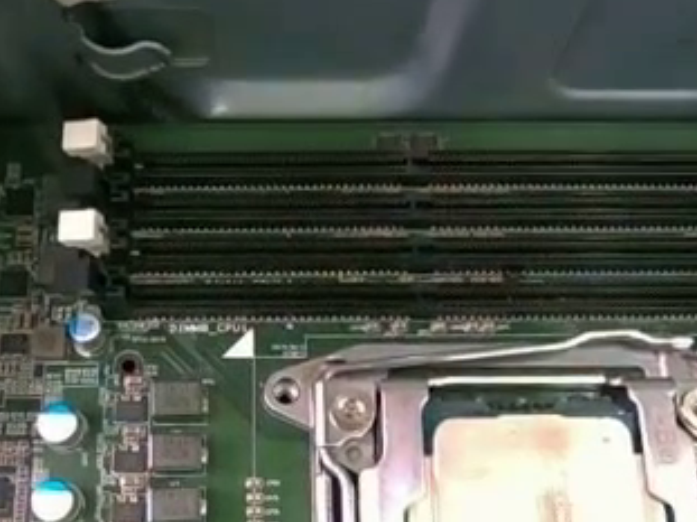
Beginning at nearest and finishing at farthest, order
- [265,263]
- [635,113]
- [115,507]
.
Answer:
[115,507] < [265,263] < [635,113]

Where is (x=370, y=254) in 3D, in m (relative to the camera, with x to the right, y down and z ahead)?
(0.004, -0.001, 0.190)

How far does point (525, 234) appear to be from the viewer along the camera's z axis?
0.644ft

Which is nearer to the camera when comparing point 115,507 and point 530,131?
point 115,507

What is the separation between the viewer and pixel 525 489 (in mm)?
169

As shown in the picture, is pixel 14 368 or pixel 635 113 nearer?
pixel 14 368

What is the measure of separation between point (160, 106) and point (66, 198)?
0.04 meters

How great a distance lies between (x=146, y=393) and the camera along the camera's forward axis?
0.576 feet

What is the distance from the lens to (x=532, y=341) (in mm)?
187

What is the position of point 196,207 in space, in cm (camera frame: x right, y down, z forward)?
(-3.3, -1.1, 18.9)

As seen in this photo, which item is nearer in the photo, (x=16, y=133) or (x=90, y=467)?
(x=90, y=467)

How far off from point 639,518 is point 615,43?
0.09 metres

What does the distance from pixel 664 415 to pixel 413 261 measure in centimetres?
5.8

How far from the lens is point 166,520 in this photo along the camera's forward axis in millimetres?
161

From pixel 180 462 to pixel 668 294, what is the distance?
10.6 centimetres

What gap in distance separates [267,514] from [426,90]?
0.10 metres

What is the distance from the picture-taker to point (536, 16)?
17.9 centimetres

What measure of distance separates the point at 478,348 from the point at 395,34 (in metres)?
0.07

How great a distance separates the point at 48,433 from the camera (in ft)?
0.53

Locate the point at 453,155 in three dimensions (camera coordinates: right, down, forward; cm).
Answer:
(2.2, -2.2, 19.9)

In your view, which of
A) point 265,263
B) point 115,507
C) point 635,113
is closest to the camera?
point 115,507

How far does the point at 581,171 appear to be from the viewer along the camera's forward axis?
20.2cm

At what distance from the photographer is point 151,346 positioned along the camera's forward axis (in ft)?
0.59
